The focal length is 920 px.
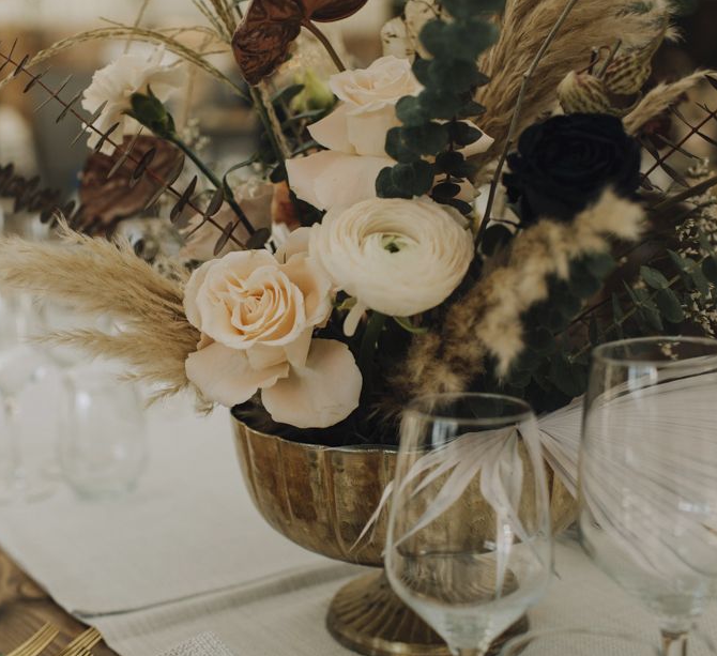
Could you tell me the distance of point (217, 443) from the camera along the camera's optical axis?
120 cm

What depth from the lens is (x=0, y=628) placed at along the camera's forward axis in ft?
2.55

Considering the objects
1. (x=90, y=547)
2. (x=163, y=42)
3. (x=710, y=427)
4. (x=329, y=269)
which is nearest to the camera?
(x=710, y=427)

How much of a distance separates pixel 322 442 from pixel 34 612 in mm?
332

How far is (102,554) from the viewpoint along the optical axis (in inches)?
35.8

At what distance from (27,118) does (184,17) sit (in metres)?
0.87

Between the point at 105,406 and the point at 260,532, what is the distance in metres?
0.24

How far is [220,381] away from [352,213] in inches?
6.1

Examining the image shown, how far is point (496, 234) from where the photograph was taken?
60 cm

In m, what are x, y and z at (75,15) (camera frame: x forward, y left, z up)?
(4.03, 1.25, 1.38)

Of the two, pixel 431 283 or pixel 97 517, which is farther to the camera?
pixel 97 517

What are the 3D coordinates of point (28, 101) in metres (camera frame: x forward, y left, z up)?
(4.27, 1.54, 1.06)

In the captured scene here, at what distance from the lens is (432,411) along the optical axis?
1.66 ft

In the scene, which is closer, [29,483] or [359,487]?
[359,487]

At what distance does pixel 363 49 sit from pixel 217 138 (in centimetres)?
88

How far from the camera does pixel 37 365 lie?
1.12 metres

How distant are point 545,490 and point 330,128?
28 centimetres

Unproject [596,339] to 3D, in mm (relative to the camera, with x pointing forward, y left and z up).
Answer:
(669, -174, -9)

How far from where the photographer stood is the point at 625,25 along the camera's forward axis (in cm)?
62

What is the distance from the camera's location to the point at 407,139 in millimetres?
555

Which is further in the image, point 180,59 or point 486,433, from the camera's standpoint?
point 180,59

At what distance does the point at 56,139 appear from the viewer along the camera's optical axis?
13.8 ft

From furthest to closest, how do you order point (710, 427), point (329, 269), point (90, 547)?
point (90, 547)
point (329, 269)
point (710, 427)
